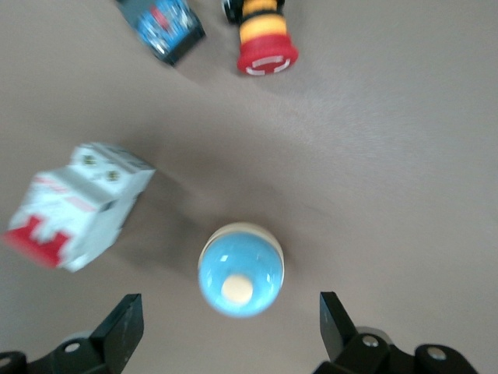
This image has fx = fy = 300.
**In the gripper's frame, what is the left/right and up/down move toward the blue bell near (240, 269)? (Unit: mm) Reply in plain English.**
It needs 4mm right and 4mm up.

**Quick one: depth of the blue bell near (240, 269)? (Unit: mm) Reply in plain English.**
Somewhere near 193mm.

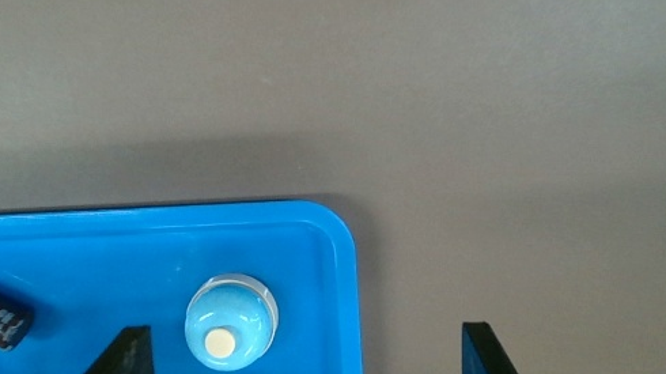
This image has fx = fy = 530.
**Quick one: depth of the bells near (230, 321)? (Unit: mm) Reply in plain English.**
Somewhere near 345mm.

